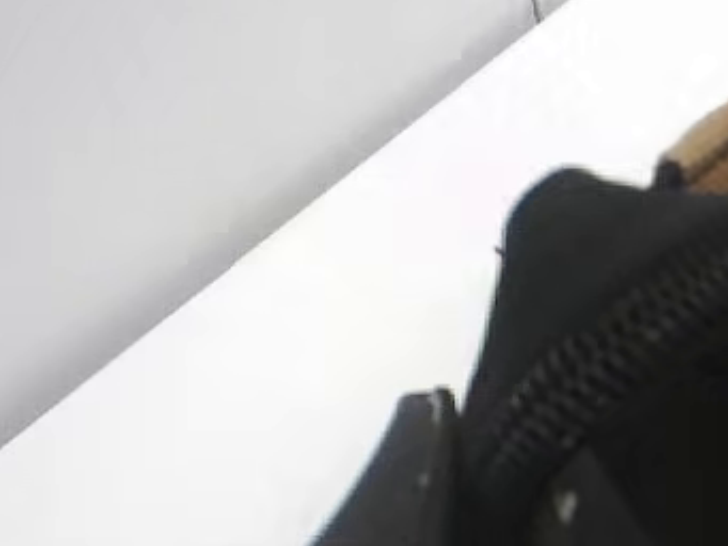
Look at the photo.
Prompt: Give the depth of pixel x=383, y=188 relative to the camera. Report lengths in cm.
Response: approx. 48.5 cm

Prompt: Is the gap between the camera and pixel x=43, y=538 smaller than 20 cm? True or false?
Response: false

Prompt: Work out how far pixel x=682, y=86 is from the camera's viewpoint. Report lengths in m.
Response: approx. 0.462 m

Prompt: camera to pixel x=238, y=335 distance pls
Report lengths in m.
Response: approx. 0.442 m

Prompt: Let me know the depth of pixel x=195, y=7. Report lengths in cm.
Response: approx. 44.1 cm

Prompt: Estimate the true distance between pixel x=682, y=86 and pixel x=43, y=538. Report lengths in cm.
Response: approx. 31.9 cm

